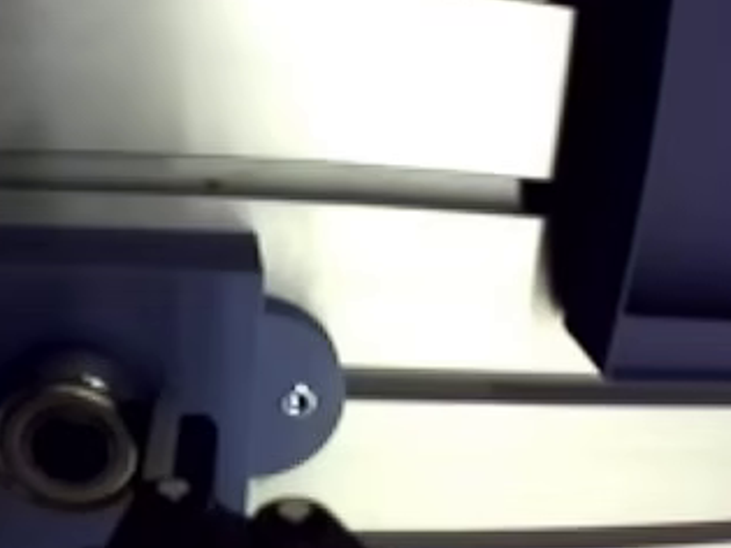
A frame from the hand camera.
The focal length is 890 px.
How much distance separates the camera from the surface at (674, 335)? approximately 7.6 in
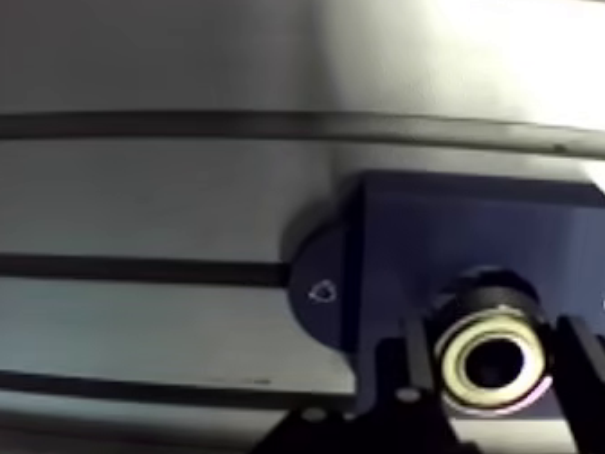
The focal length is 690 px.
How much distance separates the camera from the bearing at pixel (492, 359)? approximately 6.9 in
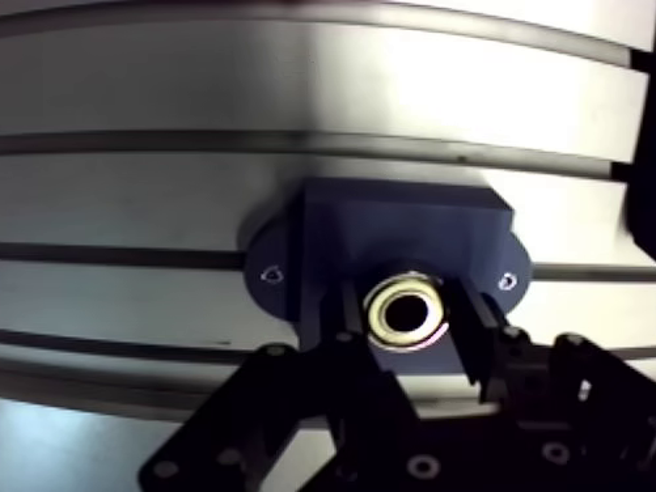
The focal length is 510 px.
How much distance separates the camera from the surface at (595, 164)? approximately 7.7 in
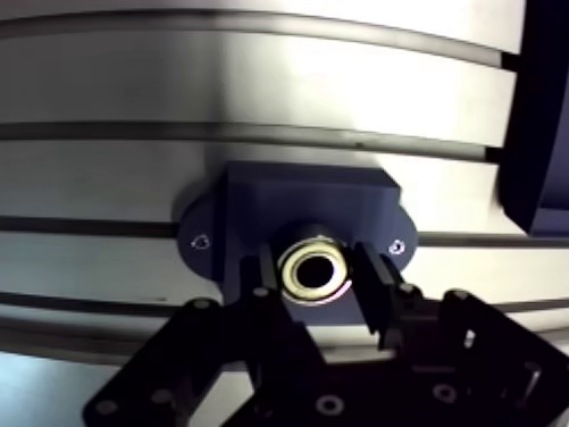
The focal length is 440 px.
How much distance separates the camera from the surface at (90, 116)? approximately 7.0 in
